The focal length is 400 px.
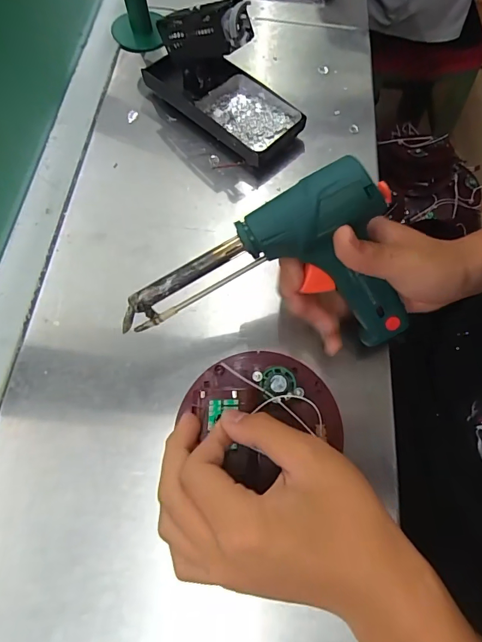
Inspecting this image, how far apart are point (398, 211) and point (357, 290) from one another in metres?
0.576

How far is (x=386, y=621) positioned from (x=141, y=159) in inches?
16.08

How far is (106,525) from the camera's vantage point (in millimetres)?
291

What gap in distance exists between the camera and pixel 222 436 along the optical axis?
25.8 cm

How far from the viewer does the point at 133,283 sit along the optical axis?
0.359 meters

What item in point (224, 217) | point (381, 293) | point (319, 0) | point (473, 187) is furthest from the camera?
point (473, 187)

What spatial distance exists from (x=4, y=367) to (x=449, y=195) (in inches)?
30.83

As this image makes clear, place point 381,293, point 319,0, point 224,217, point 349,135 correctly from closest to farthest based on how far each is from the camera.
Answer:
point 381,293, point 224,217, point 349,135, point 319,0

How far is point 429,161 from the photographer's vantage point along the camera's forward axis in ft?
2.380

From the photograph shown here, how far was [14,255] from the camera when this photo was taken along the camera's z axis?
36.3cm

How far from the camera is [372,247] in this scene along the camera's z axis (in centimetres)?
24.1

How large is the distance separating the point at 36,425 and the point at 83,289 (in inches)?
4.39

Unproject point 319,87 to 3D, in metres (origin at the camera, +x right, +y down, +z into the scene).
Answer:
(0.092, -0.273, 0.441)

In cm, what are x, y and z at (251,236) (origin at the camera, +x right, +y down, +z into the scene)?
(0.7, -5.3, 24.6)

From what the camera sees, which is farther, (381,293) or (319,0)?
(319,0)

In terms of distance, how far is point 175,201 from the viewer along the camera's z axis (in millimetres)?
384

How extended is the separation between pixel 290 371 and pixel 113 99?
0.351 meters

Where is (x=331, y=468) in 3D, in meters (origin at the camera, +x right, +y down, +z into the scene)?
(0.052, 0.081, 0.228)

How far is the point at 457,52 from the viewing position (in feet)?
2.771

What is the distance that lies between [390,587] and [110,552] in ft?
0.589

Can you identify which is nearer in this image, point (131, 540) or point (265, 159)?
point (131, 540)

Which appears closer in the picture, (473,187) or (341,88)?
(341,88)

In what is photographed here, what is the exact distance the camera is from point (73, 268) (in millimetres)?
355
